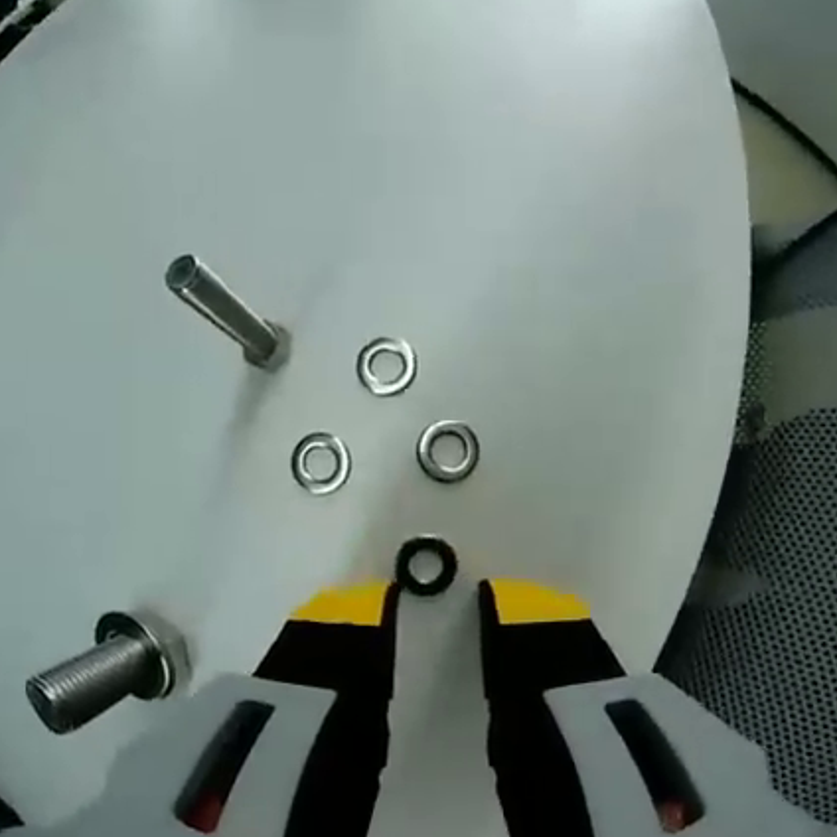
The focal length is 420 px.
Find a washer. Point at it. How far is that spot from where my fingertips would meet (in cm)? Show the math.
Where the fingertips would meet: at (422, 559), depth ≈ 12.4 cm
Washer: at (441, 429), depth ≈ 13.4 cm
Forward = object depth − fingertip depth = 13.4 − 12.4 = 1.0 cm
Right of the fingertips ≈ 0.6 cm
Down from the fingertips ≈ -4.0 cm
Distance = √(forward² + right² + down²) = √(1.0² + 0.6² + (-4.0)²) = 4.2 cm
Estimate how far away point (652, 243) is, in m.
0.151
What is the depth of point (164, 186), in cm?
15.2
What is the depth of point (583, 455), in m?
0.135
